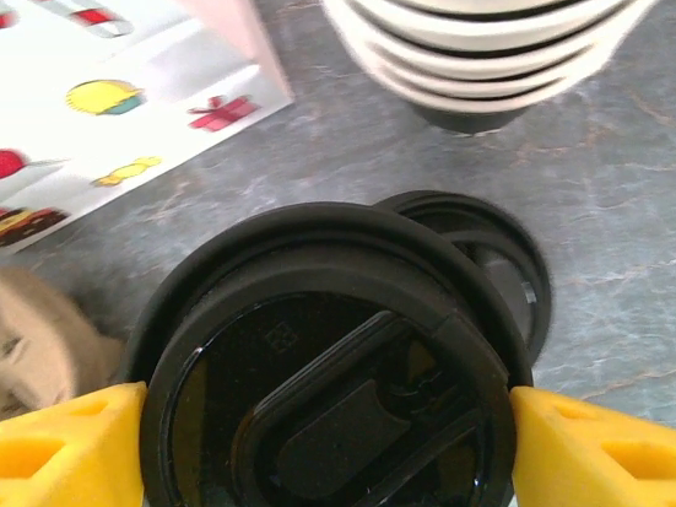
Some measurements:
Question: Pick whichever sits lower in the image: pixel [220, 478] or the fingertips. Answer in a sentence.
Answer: Pixel [220, 478] is lower in the image.

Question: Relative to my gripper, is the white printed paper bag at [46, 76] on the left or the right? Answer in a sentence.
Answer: To bring the tool in line with the white printed paper bag at [46, 76], nudge it left.

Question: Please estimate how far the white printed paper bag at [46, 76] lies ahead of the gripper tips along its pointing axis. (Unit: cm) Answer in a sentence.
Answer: The axial distance from the jaws to the white printed paper bag at [46, 76] is 9.3 centimeters.

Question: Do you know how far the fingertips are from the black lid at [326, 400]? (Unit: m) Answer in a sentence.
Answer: The distance from the fingertips to the black lid at [326, 400] is 0.008 meters.

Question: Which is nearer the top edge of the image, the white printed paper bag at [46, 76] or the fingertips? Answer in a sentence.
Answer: The white printed paper bag at [46, 76] is nearer the top of the image than the fingertips.

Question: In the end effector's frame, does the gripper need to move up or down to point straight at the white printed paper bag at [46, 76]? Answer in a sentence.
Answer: In the end effector's frame, pointing straight at the white printed paper bag at [46, 76] requires the gripper to move up.

